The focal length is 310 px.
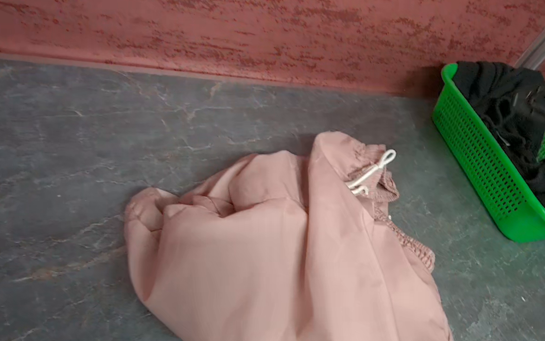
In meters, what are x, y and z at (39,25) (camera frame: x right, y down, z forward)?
(-0.320, -0.185, 0.493)

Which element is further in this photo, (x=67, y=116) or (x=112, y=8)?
(x=112, y=8)

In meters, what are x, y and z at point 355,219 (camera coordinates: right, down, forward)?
(0.091, 0.051, 0.329)

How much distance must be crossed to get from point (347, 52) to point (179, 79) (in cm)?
31.4

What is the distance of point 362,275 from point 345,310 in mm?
40

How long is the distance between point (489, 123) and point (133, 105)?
0.644 m

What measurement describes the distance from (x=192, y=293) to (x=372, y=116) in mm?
478

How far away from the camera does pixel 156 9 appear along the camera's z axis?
0.502m

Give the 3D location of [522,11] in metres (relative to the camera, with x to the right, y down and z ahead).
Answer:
(0.526, -0.310, 0.628)

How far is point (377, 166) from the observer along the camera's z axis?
0.416 m

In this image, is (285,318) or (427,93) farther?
(427,93)

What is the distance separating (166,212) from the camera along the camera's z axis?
0.307 metres

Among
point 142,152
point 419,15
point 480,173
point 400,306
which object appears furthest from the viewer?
point 419,15

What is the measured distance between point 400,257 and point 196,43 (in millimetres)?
446

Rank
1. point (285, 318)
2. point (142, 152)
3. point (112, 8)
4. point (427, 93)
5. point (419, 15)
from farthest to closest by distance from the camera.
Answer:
point (427, 93)
point (419, 15)
point (112, 8)
point (142, 152)
point (285, 318)

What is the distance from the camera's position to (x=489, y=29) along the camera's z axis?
64.5cm

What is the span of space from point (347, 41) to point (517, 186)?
1.244ft

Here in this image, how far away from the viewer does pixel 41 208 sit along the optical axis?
35.9 cm

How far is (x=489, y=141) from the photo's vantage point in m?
0.506

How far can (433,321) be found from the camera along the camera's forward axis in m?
0.318

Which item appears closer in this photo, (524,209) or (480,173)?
(524,209)

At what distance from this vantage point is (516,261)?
471mm

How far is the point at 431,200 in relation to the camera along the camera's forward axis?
51.2 cm
